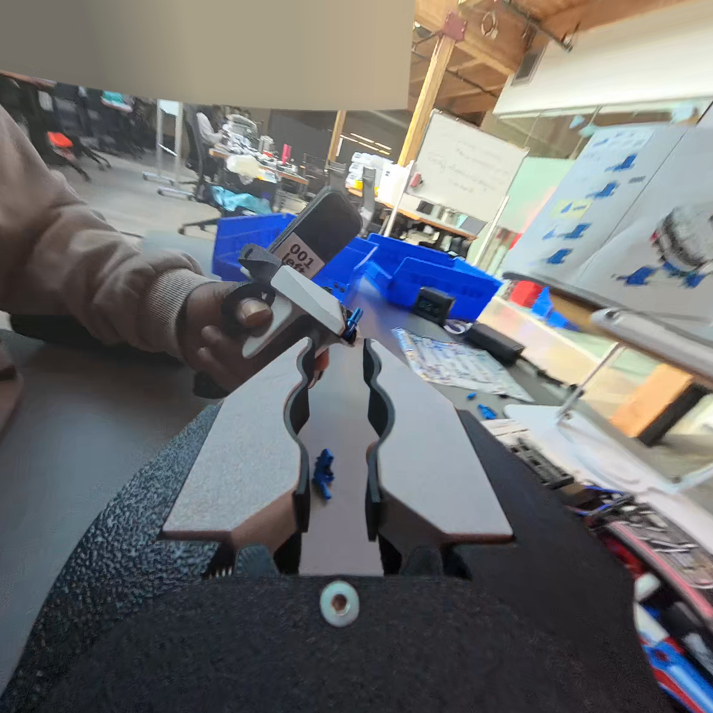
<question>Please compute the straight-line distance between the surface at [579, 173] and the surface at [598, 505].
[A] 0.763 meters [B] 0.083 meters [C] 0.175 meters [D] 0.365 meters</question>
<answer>D</answer>
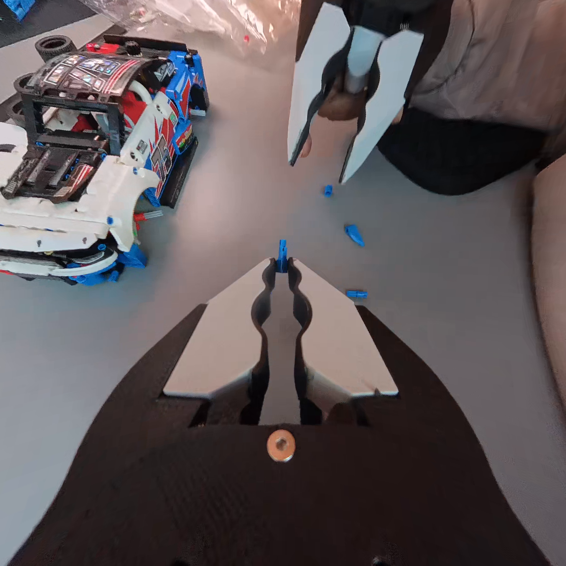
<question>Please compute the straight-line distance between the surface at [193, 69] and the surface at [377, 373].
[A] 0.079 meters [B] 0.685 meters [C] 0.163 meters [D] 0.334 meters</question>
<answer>D</answer>
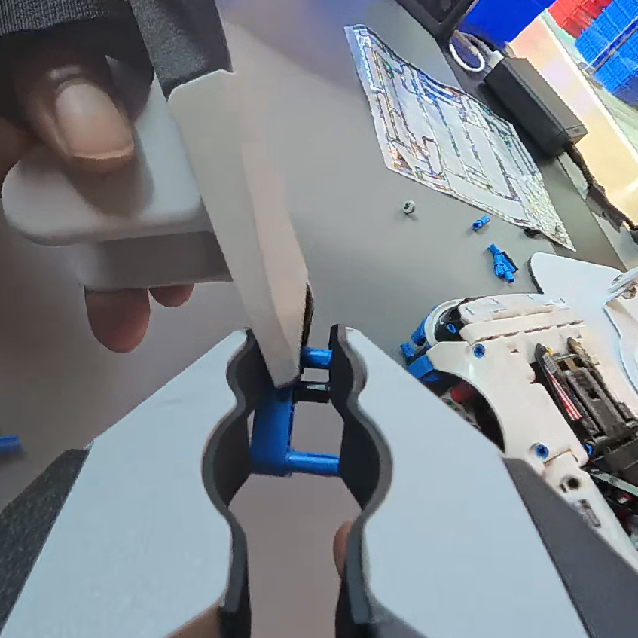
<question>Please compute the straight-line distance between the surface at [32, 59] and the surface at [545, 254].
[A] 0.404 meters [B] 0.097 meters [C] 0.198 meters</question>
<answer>A</answer>
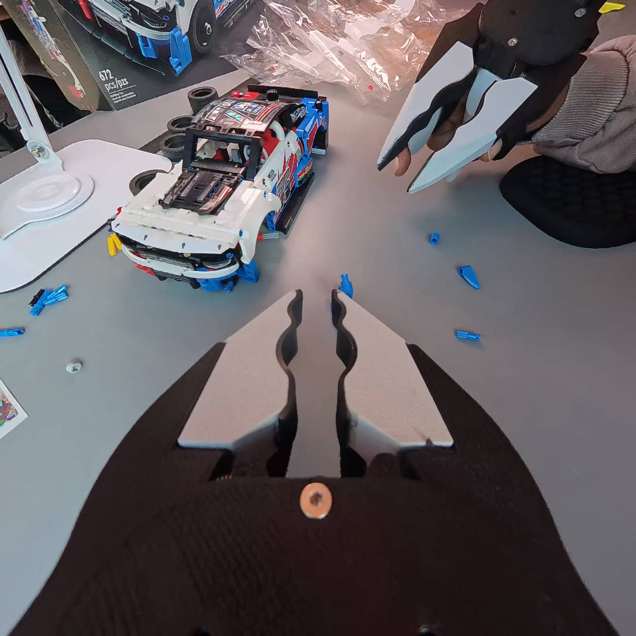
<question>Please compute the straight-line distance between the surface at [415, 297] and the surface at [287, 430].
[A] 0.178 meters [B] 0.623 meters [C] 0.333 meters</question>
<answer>A</answer>
